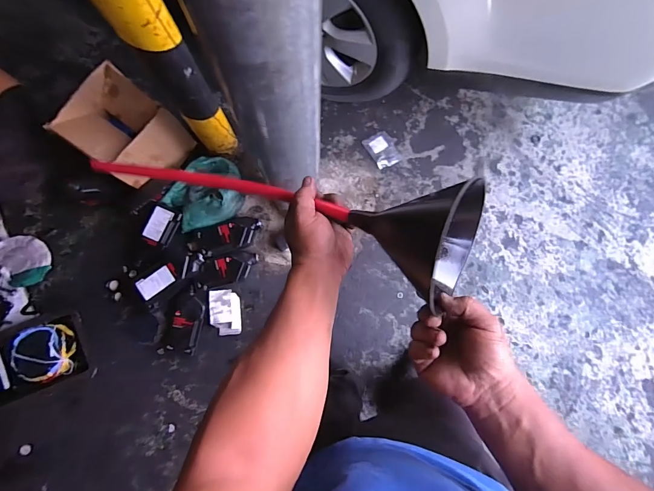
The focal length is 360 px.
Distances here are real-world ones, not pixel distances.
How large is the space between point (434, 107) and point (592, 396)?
1.197 m

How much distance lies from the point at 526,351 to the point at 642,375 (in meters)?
0.407

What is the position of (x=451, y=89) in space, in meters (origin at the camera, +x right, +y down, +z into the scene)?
(0.491, -0.614, 1.411)

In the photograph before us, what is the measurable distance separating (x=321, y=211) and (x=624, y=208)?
4.885 ft

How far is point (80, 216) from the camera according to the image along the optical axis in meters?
1.302

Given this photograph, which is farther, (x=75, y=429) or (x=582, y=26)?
(x=75, y=429)

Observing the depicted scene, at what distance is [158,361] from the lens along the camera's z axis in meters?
1.302

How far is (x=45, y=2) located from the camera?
4.108ft

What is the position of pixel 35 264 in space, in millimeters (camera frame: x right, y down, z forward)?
(-1051, 69, 1296)

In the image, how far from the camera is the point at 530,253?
1348 millimetres

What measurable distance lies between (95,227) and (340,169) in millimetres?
931

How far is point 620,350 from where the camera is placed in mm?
1288

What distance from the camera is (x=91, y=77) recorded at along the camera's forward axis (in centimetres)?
110.1

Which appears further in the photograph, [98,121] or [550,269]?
[550,269]

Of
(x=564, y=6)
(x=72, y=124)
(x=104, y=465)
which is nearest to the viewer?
(x=564, y=6)

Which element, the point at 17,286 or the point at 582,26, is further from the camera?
the point at 17,286

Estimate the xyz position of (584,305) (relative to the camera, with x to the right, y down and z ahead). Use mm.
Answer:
(949, 221, 1321)

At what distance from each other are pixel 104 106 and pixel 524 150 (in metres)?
1.502

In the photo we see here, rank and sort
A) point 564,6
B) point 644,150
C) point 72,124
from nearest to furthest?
point 564,6 → point 72,124 → point 644,150

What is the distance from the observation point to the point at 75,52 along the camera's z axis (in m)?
1.359

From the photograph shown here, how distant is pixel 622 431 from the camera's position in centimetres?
124.3

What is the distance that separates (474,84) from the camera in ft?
4.664

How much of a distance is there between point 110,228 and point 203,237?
1.080 ft
